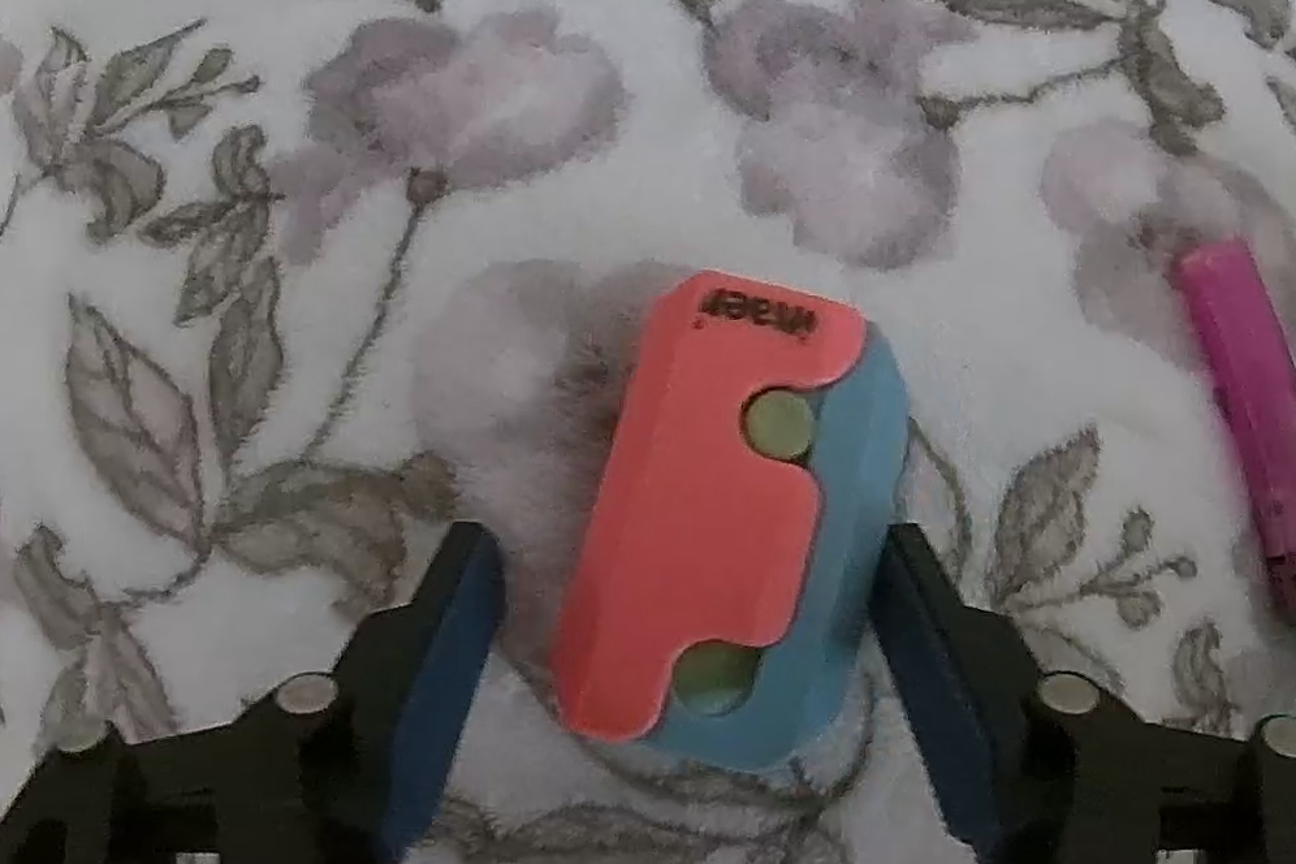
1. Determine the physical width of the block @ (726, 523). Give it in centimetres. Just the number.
4.2
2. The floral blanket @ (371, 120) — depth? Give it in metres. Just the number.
0.149
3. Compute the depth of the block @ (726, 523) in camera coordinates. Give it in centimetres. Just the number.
10.6
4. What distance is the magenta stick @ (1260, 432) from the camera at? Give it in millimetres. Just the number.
128
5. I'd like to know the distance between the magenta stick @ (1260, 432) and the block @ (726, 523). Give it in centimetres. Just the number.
11.1
